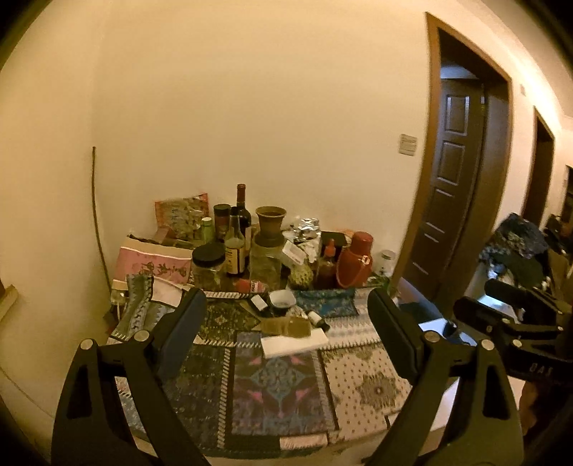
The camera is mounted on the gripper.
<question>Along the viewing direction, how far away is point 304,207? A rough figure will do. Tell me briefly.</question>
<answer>The camera is separated from point 304,207 by 0.88 m.</answer>
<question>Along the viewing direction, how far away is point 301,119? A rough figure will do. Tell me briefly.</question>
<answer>The camera is separated from point 301,119 by 0.73 m.</answer>
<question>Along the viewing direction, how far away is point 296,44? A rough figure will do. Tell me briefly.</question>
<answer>The camera is separated from point 296,44 by 0.60 m.</answer>
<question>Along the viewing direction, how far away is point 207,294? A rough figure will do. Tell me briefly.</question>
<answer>The camera is separated from point 207,294 by 0.54 m.</answer>
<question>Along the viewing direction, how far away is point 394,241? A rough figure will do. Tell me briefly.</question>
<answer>The camera is separated from point 394,241 by 1.00 m.</answer>
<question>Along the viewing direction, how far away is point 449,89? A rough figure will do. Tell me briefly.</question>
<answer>The camera is separated from point 449,89 by 1.14 m.</answer>
